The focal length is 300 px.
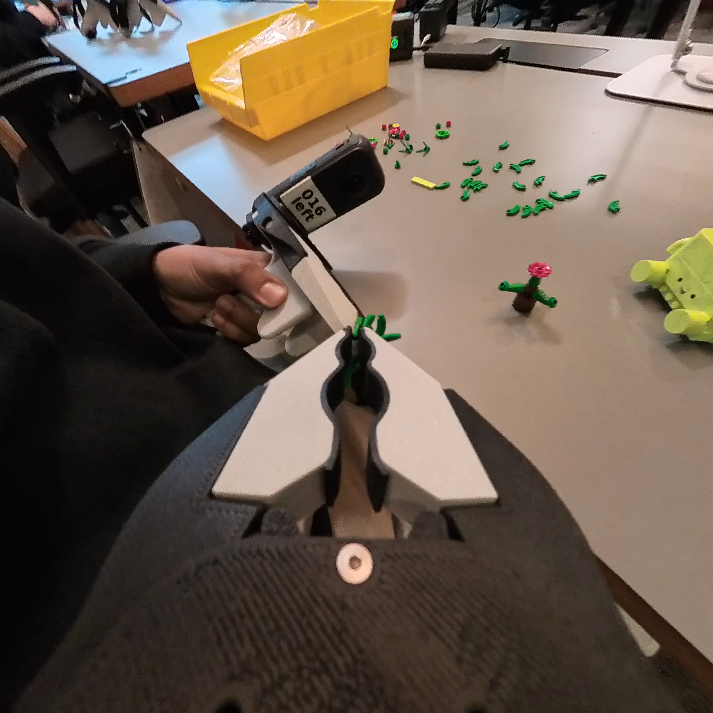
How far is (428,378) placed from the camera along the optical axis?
9.9cm

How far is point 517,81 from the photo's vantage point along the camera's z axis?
0.490 metres

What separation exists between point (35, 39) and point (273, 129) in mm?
1846

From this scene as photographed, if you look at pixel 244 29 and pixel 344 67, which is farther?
pixel 244 29

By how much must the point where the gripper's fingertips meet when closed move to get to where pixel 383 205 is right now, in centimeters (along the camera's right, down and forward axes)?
(3.1, -16.0, 19.3)

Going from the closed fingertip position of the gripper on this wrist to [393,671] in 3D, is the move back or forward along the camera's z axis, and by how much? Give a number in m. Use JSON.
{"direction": "back", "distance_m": 0.113}

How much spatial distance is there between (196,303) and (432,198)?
0.902 feet

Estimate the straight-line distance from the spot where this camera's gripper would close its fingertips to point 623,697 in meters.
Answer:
0.133

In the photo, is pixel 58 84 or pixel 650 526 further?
pixel 58 84

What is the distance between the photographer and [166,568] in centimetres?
5.2

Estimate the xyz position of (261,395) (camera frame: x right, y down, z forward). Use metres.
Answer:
(-0.029, 0.012, 0.091)

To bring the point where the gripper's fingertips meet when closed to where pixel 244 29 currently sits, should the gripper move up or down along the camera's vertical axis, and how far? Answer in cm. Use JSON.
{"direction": "up", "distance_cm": 56.3}

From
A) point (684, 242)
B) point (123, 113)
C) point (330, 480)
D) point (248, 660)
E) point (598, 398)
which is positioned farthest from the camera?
point (123, 113)

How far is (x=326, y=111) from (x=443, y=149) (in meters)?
0.250

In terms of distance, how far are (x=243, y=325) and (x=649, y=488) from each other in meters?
0.266

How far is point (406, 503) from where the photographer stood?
0.229 ft

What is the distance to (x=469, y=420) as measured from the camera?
83mm

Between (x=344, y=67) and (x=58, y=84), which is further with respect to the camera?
(x=58, y=84)

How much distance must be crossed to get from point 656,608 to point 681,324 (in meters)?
0.162

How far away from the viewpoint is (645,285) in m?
0.235

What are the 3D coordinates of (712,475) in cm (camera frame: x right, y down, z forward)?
(19.2, 6.4, 16.2)

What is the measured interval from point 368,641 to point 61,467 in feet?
0.478

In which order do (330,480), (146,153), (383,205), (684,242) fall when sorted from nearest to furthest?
(330,480)
(684,242)
(383,205)
(146,153)

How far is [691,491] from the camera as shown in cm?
15.9

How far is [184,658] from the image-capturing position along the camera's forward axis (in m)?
0.040

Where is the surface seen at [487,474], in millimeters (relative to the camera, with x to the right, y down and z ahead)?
(30, 27, 69)

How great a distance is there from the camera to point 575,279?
24.8 cm
